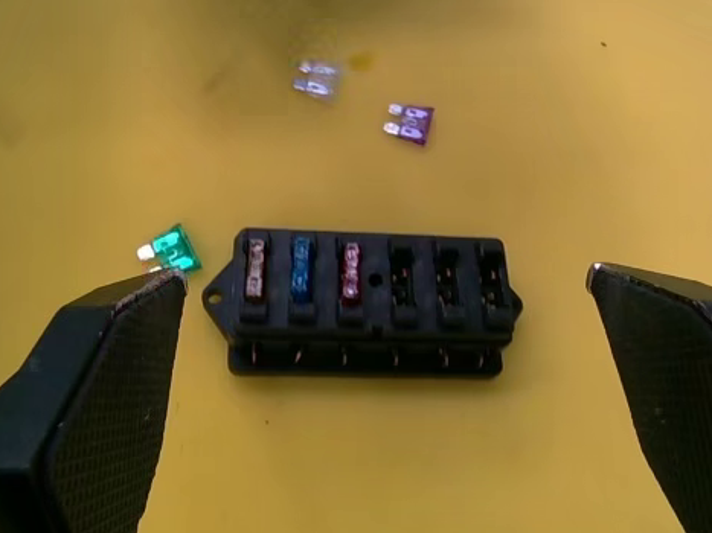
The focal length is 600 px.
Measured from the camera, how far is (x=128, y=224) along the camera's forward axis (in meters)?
0.211

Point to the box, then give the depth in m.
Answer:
(368,300), 0.186 m

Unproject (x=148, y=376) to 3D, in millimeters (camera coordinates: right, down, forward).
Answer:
(-30, 16, 85)

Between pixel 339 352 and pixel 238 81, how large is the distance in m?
0.122

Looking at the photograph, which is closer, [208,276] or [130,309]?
[130,309]

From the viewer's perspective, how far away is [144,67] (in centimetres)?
23.6

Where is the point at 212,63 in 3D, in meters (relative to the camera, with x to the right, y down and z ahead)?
(-0.060, -0.085, 0.242)

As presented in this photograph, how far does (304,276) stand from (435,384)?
0.200ft

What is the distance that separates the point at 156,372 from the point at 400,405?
0.409ft

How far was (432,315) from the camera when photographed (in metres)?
0.187

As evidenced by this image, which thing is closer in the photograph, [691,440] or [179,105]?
[691,440]

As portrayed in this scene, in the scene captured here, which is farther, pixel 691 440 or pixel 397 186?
pixel 397 186

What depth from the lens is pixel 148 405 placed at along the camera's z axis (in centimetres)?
8.5

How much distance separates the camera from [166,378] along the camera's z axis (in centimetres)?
9.5

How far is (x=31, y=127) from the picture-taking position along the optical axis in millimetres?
220

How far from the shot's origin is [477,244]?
197mm

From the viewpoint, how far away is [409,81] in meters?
0.254

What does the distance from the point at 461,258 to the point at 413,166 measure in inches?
2.23
